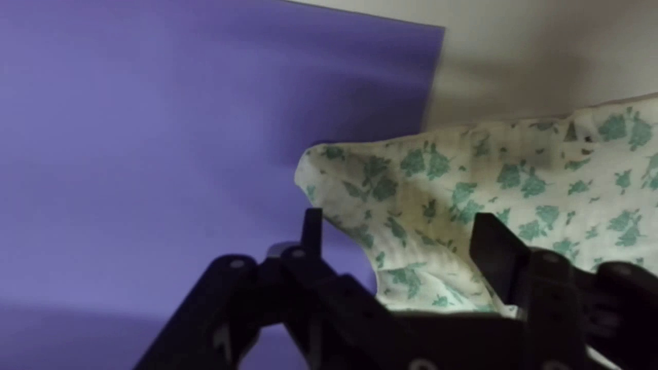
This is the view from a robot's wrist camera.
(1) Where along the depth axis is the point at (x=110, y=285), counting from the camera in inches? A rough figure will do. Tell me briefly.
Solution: 9 in.
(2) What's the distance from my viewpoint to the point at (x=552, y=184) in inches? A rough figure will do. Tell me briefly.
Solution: 8 in from the camera.
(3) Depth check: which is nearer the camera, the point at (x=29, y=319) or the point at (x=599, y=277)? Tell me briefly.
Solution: The point at (x=599, y=277), I think.
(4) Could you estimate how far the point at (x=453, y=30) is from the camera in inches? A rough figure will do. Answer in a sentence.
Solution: The depth is 7 in.
